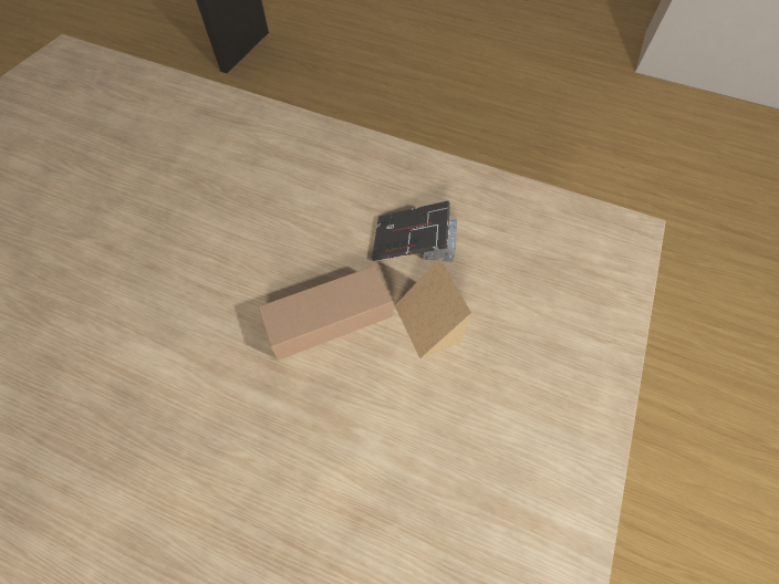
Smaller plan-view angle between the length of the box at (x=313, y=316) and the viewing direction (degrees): 66 degrees
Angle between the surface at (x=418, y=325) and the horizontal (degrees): 54 degrees
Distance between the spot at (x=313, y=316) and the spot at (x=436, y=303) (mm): 141 mm
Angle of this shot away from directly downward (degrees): 31 degrees
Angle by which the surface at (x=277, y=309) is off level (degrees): 0 degrees
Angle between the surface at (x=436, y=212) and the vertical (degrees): 64 degrees
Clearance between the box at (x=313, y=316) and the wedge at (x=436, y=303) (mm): 8 mm
